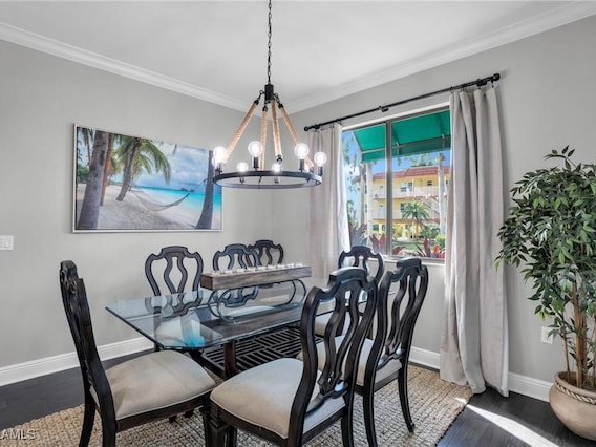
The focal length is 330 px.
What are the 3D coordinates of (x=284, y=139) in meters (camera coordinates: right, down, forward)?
(-0.17, -1.11, 4.38)

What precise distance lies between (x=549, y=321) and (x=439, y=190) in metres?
1.37

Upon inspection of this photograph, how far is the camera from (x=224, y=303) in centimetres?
237

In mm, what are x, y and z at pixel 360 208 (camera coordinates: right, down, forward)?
(703, -170, 3744)

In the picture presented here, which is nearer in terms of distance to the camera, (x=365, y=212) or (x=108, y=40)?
(x=108, y=40)

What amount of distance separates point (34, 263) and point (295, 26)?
2840 mm

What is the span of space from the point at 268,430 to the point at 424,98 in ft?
9.58

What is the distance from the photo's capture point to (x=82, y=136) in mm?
2962

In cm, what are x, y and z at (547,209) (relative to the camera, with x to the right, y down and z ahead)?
(151, -9, 202)

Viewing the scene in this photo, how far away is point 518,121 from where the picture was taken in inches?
100

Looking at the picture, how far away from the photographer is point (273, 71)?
331 cm

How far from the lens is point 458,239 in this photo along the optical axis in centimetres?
269

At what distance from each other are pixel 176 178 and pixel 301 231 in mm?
1578

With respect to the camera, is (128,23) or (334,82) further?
(334,82)

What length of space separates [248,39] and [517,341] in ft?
10.5

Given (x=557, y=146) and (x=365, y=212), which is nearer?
(x=557, y=146)

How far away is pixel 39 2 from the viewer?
90.4 inches

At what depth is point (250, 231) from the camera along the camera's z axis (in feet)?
14.1

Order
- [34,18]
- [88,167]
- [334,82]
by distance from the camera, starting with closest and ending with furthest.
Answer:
1. [34,18]
2. [88,167]
3. [334,82]

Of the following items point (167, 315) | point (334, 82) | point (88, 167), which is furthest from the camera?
point (334, 82)

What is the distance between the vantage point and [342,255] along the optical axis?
3145 mm

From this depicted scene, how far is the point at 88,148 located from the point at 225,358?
2.36 metres

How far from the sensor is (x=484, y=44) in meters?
2.69
